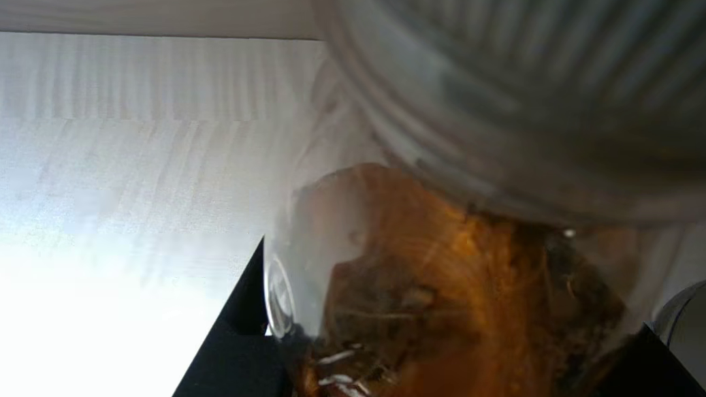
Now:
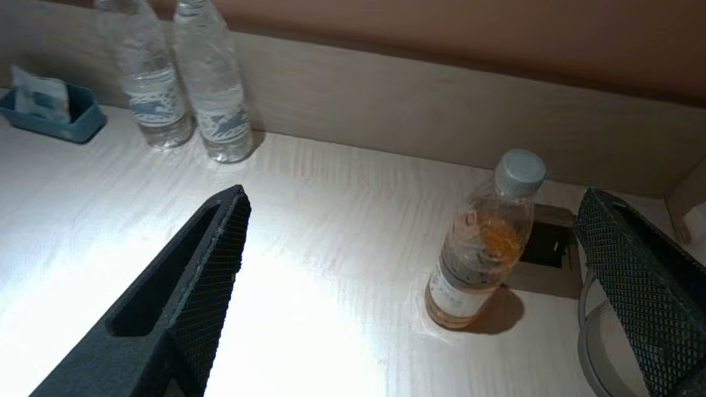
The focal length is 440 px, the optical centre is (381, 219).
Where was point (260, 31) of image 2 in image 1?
out of view
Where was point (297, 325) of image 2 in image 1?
out of view
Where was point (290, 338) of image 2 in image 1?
out of view
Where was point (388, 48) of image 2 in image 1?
out of view
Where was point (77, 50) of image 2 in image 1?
out of view
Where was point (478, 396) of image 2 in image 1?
out of view
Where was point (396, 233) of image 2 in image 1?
[263, 210]
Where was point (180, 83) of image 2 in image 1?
out of view
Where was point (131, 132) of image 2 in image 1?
out of view
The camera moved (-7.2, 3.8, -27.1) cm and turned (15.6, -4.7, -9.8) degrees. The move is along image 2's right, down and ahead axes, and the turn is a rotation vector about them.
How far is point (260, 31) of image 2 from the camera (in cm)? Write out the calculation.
Same point in image 1: out of view, so can't triangulate
Estimated depth ≈ 50.4 cm
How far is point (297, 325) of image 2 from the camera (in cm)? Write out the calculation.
Same point in image 1: out of view, so can't triangulate
Estimated depth ≈ 45.6 cm
